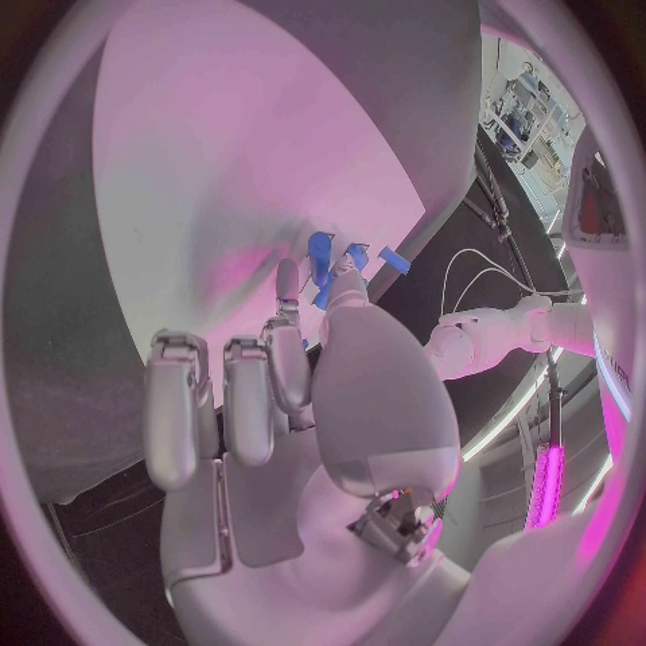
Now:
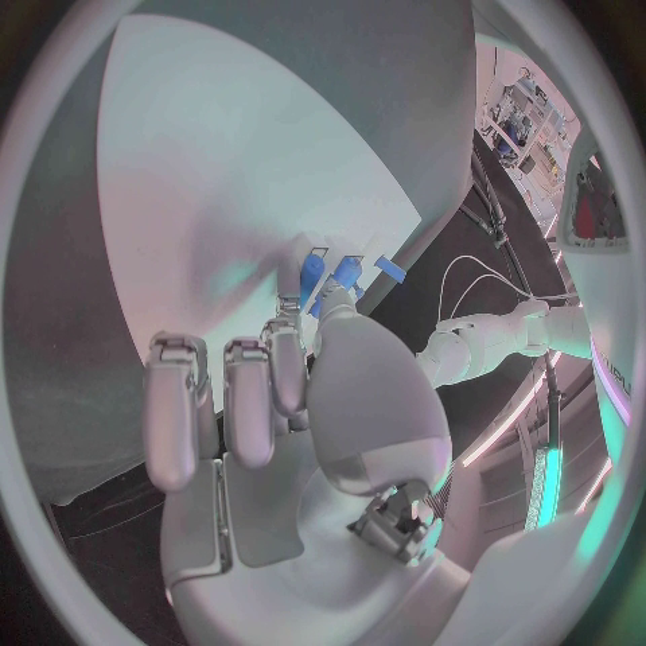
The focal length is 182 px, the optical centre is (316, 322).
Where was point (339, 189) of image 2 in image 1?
[346, 174]
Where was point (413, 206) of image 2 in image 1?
[418, 196]
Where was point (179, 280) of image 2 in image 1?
[176, 269]
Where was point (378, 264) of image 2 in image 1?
[382, 255]
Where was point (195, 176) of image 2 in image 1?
[193, 155]
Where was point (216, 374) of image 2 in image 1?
[216, 369]
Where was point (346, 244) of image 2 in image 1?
[352, 231]
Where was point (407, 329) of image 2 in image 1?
[409, 321]
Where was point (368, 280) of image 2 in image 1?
[372, 271]
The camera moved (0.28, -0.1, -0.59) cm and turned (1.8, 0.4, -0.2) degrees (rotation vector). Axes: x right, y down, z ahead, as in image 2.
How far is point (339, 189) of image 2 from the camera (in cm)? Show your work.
Match in image 1: (346, 174)
Lens distortion: too large to triangulate
Estimated depth ≈ 10.8 cm
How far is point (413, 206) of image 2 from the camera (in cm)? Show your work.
Match in image 1: (418, 196)
Lens distortion: too large to triangulate
Estimated depth ≈ 21.5 cm
